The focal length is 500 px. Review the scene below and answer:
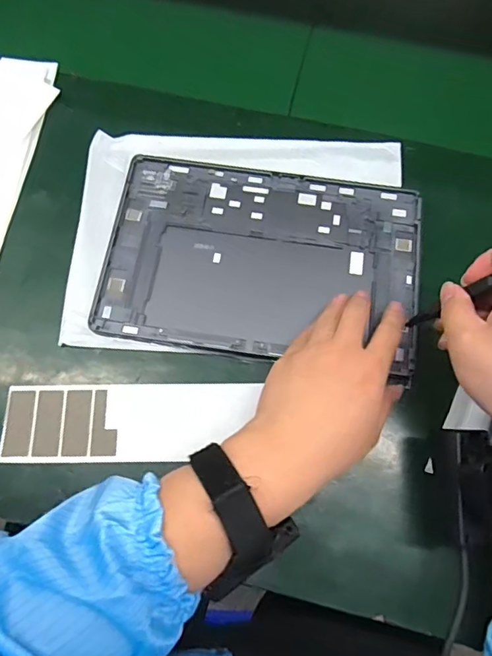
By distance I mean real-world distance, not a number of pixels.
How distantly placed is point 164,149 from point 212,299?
0.151 meters

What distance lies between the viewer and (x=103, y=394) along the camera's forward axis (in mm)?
383

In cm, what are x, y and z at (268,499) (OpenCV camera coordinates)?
(1.2, 9.3, 27.1)

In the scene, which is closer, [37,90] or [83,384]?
[83,384]

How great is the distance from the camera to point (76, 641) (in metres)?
0.243

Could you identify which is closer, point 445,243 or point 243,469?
point 243,469

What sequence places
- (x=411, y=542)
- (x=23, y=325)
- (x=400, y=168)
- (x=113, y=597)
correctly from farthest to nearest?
(x=400, y=168) → (x=23, y=325) → (x=411, y=542) → (x=113, y=597)

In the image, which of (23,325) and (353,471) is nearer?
(353,471)

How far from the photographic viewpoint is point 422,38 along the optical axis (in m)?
0.652

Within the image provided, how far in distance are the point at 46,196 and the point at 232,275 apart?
0.182 metres

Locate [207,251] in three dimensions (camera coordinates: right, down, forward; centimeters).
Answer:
(-3.2, -6.4, 41.7)

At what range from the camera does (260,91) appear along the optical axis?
65.4 cm

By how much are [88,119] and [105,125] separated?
17 mm

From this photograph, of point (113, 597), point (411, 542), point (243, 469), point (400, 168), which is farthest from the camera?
point (400, 168)

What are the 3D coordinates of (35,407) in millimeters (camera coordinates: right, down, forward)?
(-161, 61, 382)

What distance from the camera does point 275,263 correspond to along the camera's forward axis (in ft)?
1.368

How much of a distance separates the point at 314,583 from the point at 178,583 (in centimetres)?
12.6

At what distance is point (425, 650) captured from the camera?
49.8 cm

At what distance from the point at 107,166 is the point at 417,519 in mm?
383

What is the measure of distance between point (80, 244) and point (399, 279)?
26.6cm

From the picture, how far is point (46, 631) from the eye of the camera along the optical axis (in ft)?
0.791

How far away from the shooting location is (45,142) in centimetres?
45.4

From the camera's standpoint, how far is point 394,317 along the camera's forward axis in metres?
0.363
